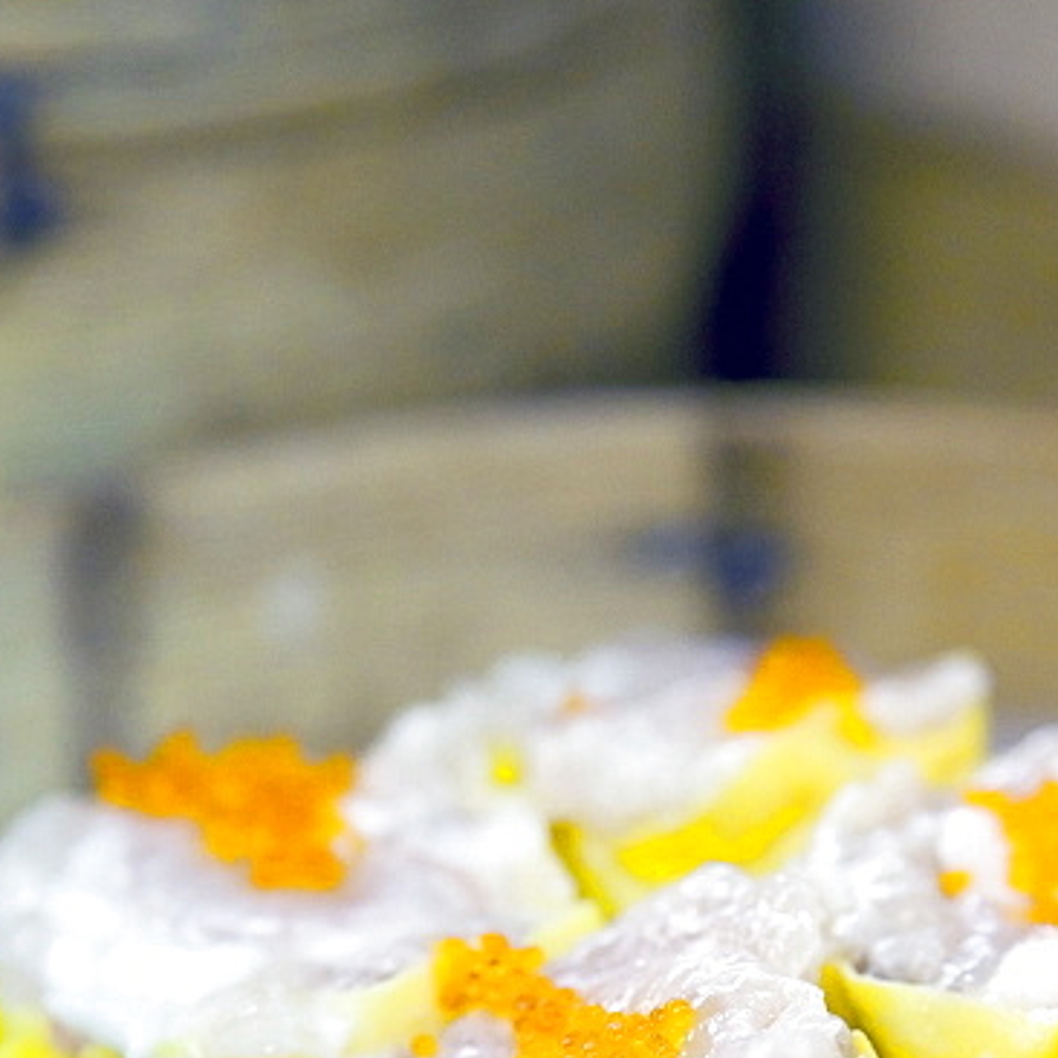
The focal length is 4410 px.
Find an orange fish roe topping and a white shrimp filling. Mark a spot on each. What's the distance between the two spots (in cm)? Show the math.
Orange fish roe topping: pixel (244, 802), depth ≈ 29.6 cm
White shrimp filling: pixel (625, 729), depth ≈ 31.0 cm
Offset in the image plane ≈ 2.6 cm
Depth offset = 31.0 − 29.6 = 1.4 cm
Straight-line distance = √(offset in the image plane² + depth offset²) = √(2.6² + 1.4²) = 3.0 cm
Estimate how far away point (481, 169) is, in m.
0.346
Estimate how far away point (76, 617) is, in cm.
33.6
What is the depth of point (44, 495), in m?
0.336
